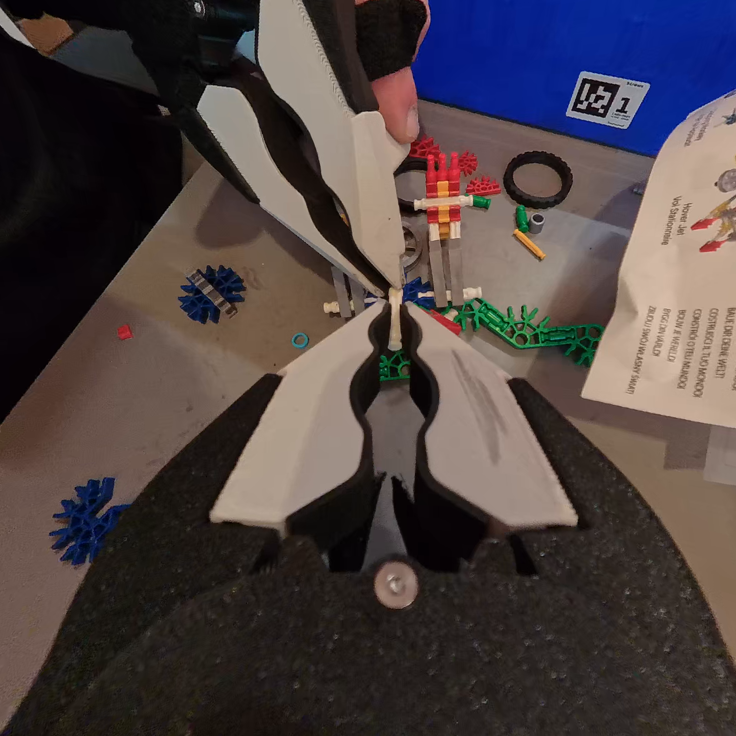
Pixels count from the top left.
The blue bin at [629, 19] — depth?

16.9 cm

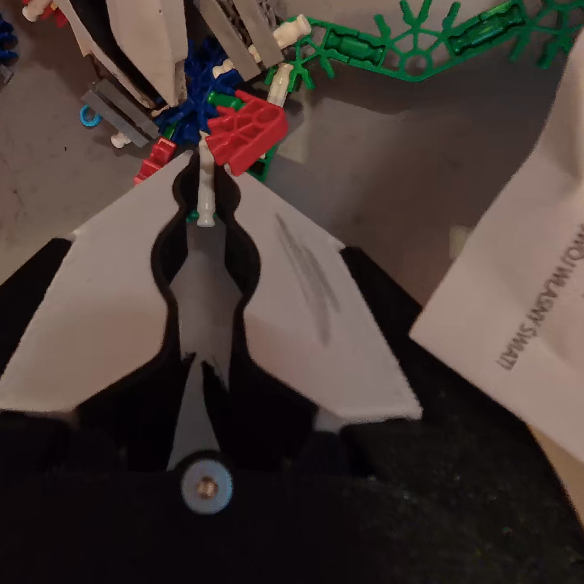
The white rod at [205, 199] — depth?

12.8 cm

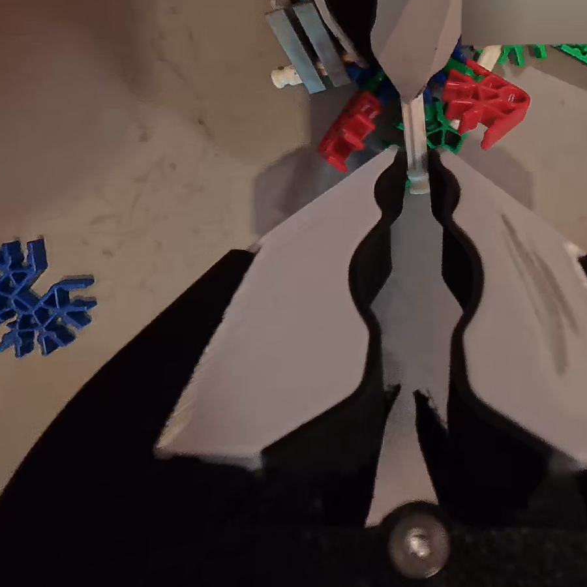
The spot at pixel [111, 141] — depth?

18.5 cm

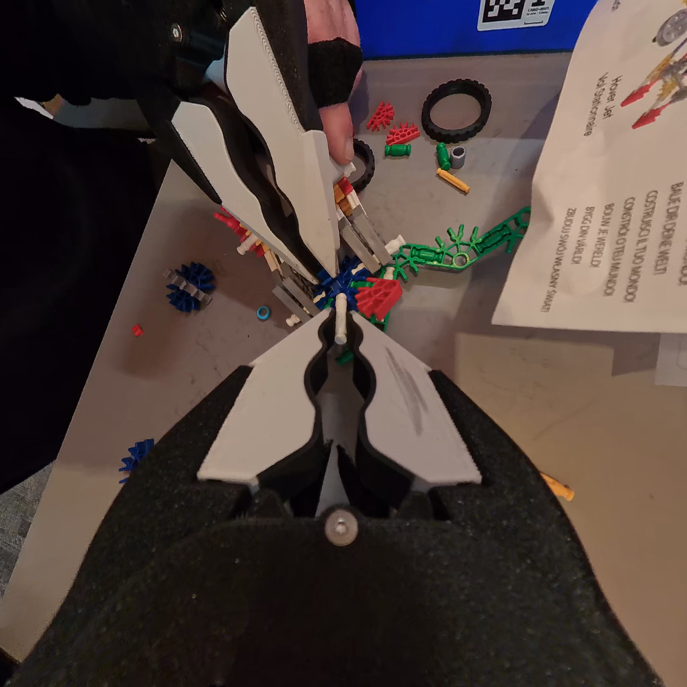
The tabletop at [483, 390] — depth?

15.7 cm

